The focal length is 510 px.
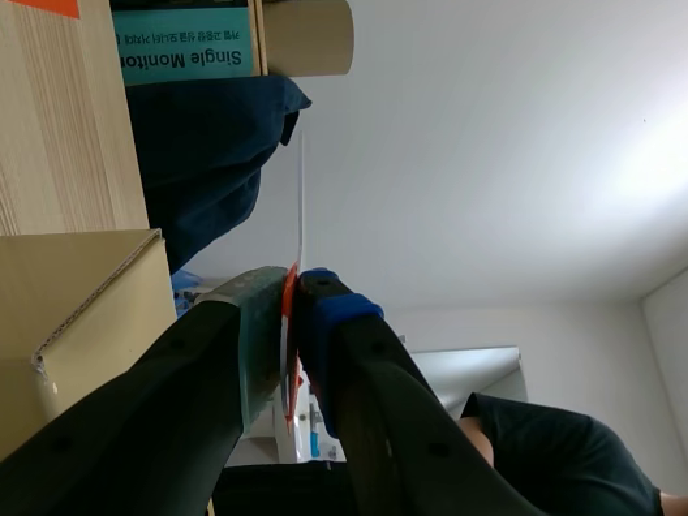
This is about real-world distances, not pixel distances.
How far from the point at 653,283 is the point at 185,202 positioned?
7.587 ft

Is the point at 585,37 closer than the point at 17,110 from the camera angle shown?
No

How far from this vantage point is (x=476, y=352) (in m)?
2.433

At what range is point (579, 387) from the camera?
234.7cm

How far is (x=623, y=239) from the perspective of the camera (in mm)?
1855

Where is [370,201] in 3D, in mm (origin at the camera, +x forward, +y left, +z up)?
(1588, -83, 174)

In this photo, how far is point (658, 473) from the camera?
2.186 m

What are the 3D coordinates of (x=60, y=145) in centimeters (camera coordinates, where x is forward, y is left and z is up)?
(32.1, 18.0, 7.1)

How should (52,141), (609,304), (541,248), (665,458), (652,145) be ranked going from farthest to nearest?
1. (609,304)
2. (665,458)
3. (541,248)
4. (652,145)
5. (52,141)

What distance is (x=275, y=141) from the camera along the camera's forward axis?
1.861 ft

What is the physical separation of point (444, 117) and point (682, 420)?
1.899m

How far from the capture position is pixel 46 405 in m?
0.119

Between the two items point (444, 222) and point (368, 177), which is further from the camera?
point (444, 222)

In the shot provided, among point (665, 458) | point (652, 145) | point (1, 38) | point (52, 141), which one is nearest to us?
point (1, 38)

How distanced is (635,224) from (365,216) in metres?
0.945

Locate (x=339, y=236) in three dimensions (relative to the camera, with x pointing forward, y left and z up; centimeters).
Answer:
(179.0, 1.6, 7.4)

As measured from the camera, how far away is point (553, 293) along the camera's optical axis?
7.686 feet

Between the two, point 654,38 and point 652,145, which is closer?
point 654,38

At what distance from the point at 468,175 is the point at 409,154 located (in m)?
0.210

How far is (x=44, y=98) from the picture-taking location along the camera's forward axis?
1.004ft

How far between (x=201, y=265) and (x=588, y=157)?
1.349m

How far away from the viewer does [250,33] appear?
1.666 feet

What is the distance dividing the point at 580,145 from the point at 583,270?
0.913m
